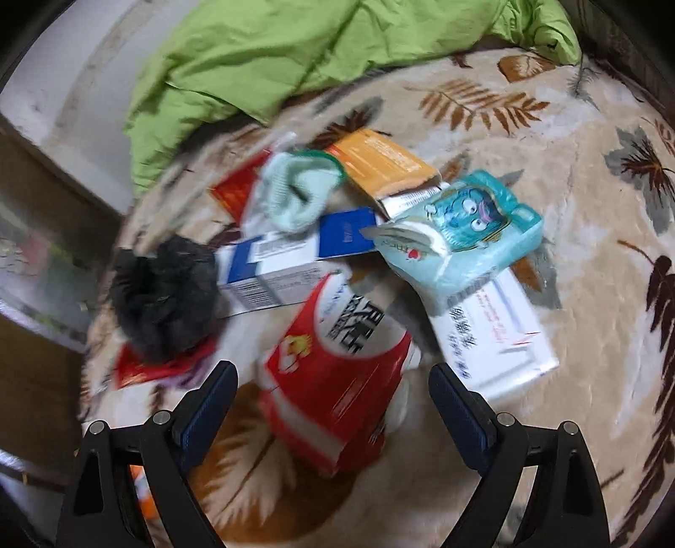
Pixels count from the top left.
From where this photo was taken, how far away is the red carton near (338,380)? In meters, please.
0.110 m
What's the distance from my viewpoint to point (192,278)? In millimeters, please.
152 mm
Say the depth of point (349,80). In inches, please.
12.4 in
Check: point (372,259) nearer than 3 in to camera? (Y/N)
N
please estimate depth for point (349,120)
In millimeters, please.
250 mm
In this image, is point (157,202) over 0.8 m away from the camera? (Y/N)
N
